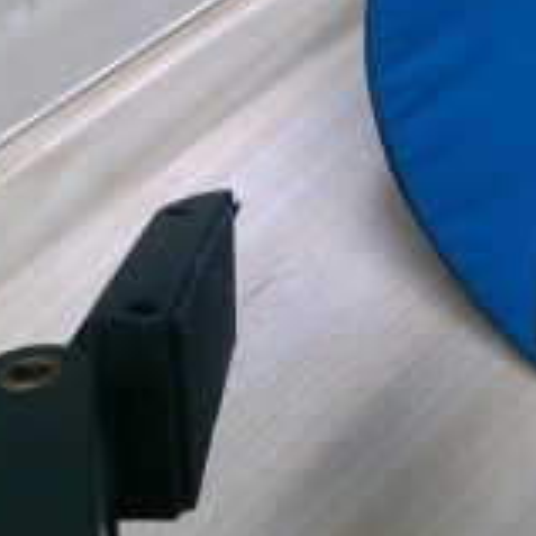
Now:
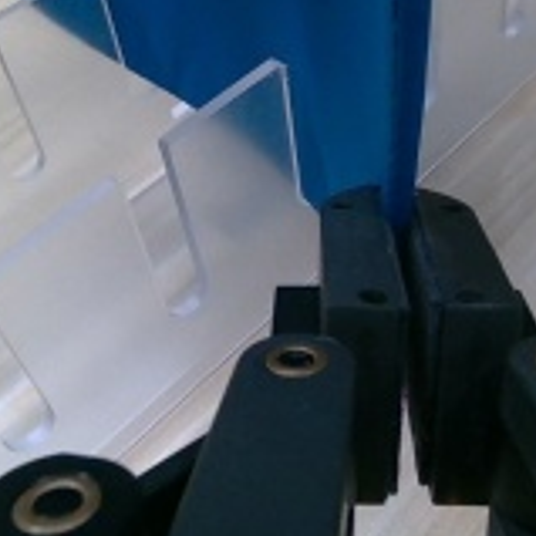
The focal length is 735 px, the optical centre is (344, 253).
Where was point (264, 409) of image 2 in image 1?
on the gripper
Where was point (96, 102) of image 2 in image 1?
out of view
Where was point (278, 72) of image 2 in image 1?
out of view
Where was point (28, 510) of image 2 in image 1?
on the gripper
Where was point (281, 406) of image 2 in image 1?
on the gripper
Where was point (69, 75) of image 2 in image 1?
out of view
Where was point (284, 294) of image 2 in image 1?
on the gripper
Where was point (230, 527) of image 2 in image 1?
on the gripper
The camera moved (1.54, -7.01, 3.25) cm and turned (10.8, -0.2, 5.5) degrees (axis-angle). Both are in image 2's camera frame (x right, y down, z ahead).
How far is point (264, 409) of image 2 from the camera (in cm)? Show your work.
In image 1: it moves with the camera, so can't triangulate
Estimated depth ≈ 6.8 cm
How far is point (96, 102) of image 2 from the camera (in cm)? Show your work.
In image 1: out of view, so can't triangulate
Estimated depth ≈ 19.7 cm
